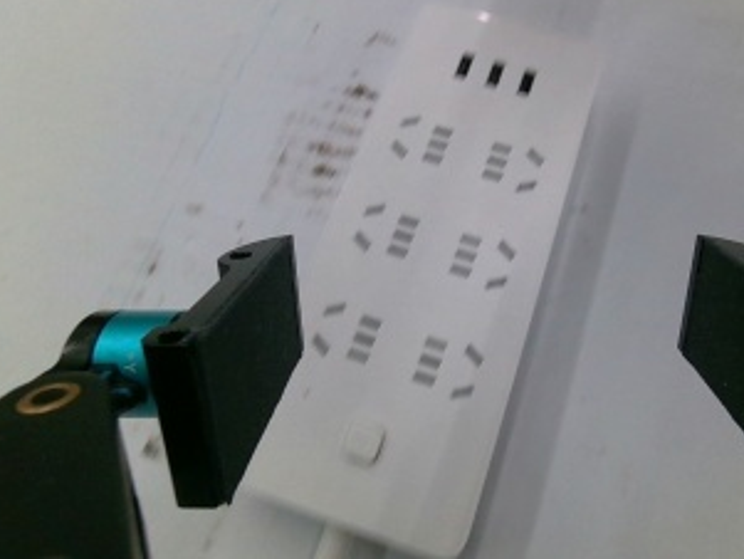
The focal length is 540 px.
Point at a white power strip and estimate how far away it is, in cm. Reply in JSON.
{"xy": [421, 285], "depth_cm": 20.1}
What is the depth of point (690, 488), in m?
0.20
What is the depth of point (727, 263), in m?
0.10
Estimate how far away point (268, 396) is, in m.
0.09
